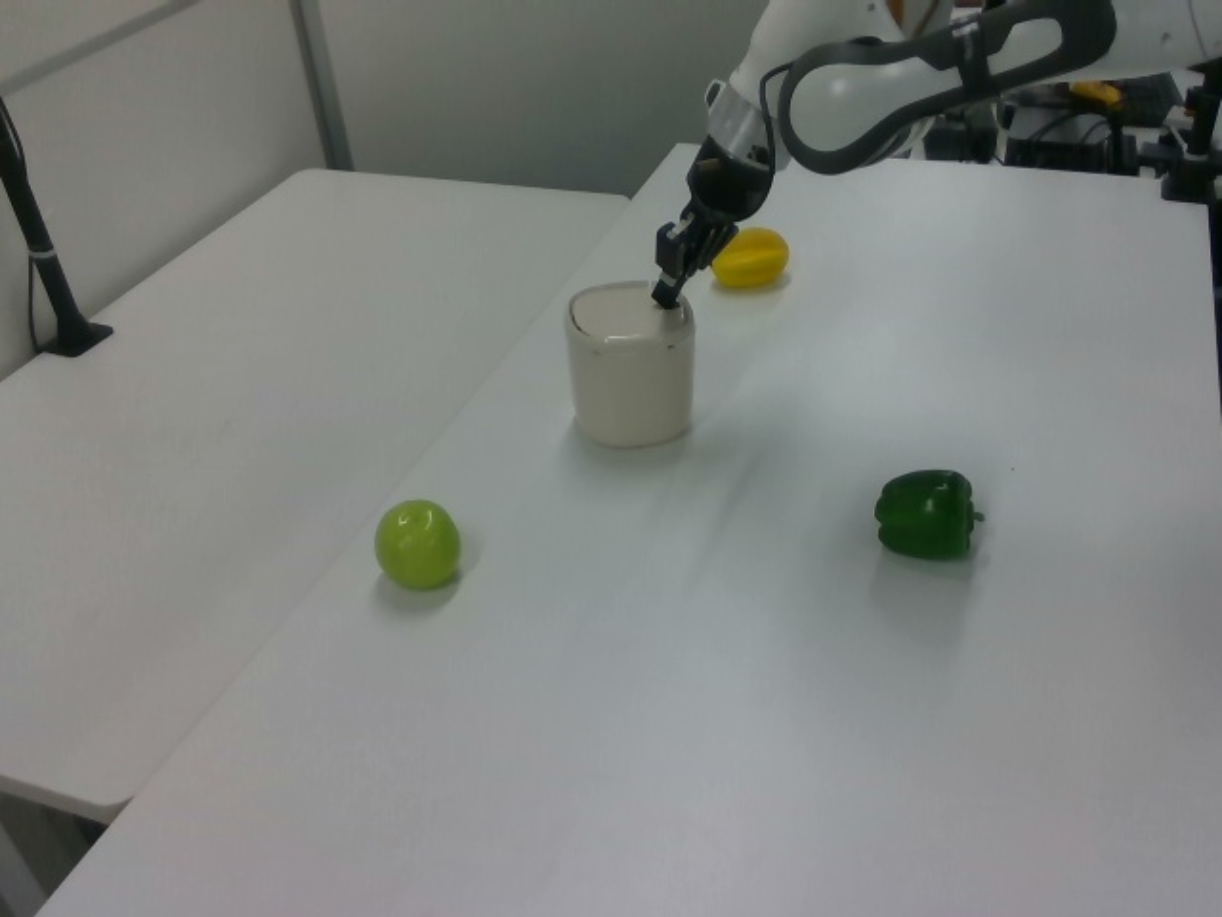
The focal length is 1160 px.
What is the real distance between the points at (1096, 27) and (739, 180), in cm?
34.0
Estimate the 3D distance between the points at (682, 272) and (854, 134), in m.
0.281
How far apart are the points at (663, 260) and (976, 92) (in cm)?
36.2
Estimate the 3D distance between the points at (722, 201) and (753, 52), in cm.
13.6
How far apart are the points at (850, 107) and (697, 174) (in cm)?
21.8
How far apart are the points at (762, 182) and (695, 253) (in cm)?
9.8
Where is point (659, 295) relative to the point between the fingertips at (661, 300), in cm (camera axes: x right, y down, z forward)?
-0.3, -0.4, -1.6
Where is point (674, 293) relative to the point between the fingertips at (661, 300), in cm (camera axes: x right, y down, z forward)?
1.3, -0.5, -1.9
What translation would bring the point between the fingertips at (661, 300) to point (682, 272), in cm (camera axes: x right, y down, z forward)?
1.9, -2.3, -4.1
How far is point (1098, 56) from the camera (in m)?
0.859
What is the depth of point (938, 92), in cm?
89.5
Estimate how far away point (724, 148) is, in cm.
108.6
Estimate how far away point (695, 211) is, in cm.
111.3
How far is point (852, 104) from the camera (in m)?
0.915
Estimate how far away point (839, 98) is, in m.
0.917
